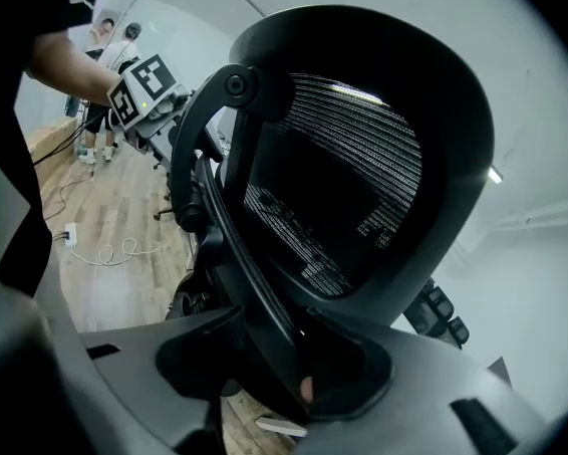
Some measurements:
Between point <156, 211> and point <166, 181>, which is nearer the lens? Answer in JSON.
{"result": "point <156, 211>"}
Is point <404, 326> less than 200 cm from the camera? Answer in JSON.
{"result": true}
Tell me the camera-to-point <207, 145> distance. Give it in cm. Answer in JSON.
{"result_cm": 24}
